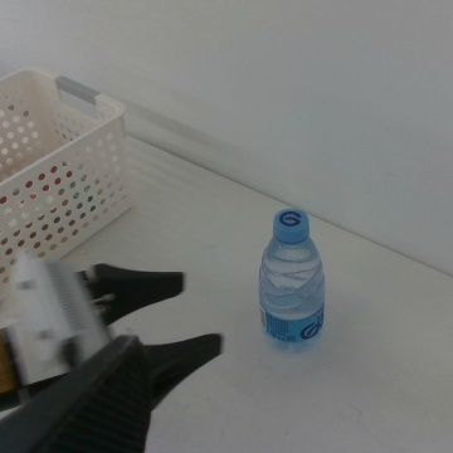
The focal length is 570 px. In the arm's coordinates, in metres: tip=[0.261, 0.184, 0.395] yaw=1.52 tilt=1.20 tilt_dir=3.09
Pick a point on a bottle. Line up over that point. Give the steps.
Bottle: pixel (292, 288)
Where the gripper would land: below the image
Gap right in the image ≈ -0.003 m
Gap up in the image ≈ 0.280 m
Image right, in the arm's axes = (cos(yaw), sin(yaw)) = (cos(1.52), sin(1.52)) = (0.051, 0.999)
Image up, in the arm's axes = (-sin(yaw), cos(yaw)) = (-0.999, 0.051)
Move = gap right × image right + gap up × image up = -0.003 × (0.051, 0.999) + 0.280 × (-0.999, 0.051) = (-0.280, 0.011) m
Target = tip + move = (0.261, 0.184) + (-0.280, 0.011) = (-0.019, 0.195) m
Length of the move = √((-0.280)² + 0.011²) = 0.280 m
Lined up before the move (within 0.02 m)? 0.280 ≥ 0.02, so no
